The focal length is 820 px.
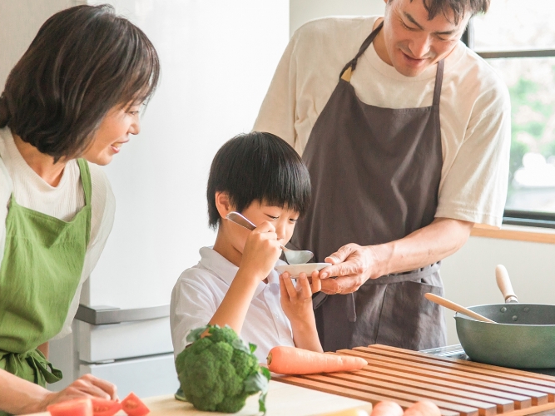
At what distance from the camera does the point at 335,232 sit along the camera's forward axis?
69.3 inches

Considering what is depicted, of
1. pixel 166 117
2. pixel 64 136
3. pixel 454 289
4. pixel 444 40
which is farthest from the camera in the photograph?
pixel 454 289

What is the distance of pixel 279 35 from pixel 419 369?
1.64m

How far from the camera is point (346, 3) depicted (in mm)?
3291

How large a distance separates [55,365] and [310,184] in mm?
1228

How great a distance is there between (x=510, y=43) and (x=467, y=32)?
7.8 inches

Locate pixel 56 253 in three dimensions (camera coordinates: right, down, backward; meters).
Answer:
(-0.36, 0.07, -1.35)

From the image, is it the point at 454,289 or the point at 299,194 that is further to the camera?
the point at 454,289

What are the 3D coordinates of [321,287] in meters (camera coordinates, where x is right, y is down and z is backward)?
(0.08, 0.15, -1.53)

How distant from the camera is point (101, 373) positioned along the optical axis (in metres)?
2.39

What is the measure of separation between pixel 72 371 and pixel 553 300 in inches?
63.1

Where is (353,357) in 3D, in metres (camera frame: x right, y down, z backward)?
(0.12, 0.24, -1.31)

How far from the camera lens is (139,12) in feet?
7.75

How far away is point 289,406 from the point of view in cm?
107

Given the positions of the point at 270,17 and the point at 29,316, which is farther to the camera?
the point at 270,17

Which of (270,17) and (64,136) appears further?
(270,17)

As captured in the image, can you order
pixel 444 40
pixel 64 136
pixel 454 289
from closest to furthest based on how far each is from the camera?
pixel 64 136 → pixel 444 40 → pixel 454 289

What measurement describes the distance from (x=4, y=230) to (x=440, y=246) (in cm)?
88

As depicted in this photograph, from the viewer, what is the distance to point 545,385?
121 cm

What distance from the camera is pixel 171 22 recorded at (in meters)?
2.43

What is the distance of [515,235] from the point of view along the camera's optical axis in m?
2.88

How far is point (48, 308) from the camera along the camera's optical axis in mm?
1337

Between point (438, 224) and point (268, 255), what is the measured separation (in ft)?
1.60
